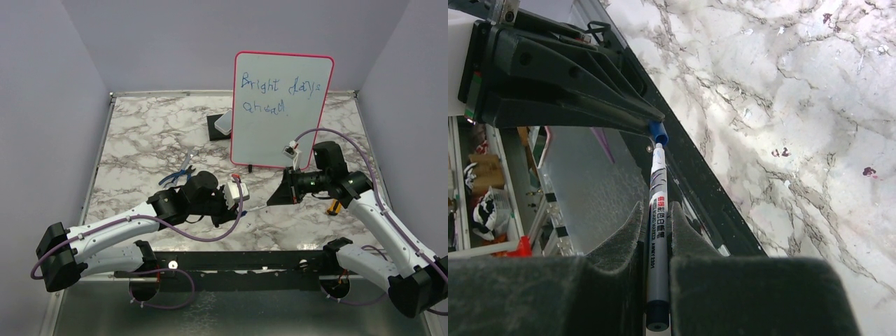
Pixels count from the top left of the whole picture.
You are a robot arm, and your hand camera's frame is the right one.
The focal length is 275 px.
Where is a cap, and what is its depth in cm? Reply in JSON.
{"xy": [658, 133], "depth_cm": 21.8}
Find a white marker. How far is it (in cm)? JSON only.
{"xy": [658, 231], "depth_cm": 11.7}
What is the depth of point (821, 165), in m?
0.272
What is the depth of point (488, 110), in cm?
16.0
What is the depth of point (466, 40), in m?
0.146
